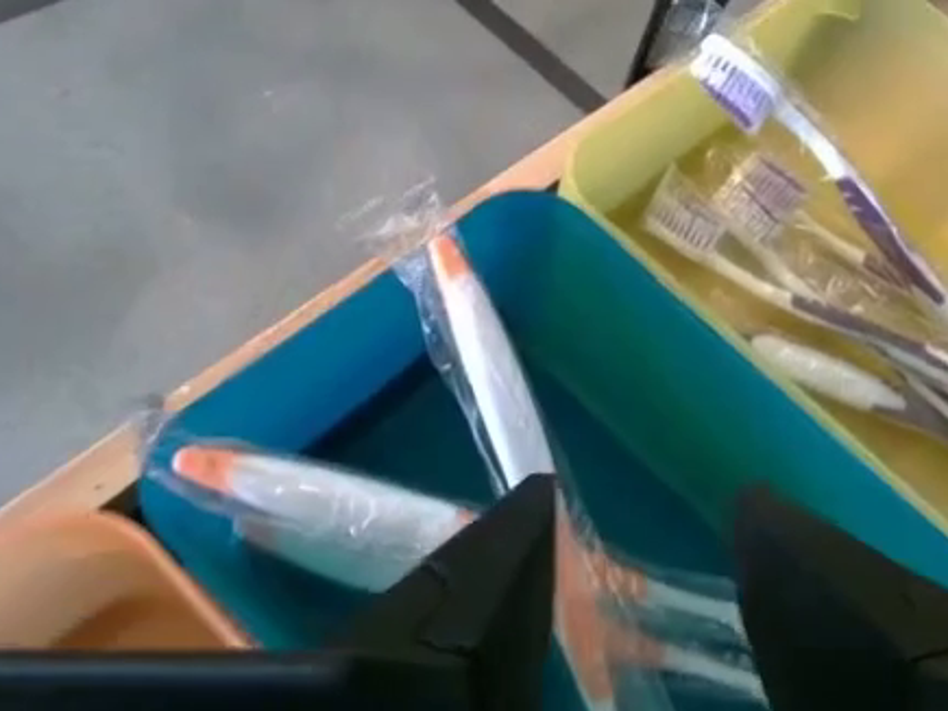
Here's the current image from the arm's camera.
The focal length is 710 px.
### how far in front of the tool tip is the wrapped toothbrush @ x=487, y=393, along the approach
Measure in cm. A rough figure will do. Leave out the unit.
6

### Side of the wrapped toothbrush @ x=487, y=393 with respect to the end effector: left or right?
left

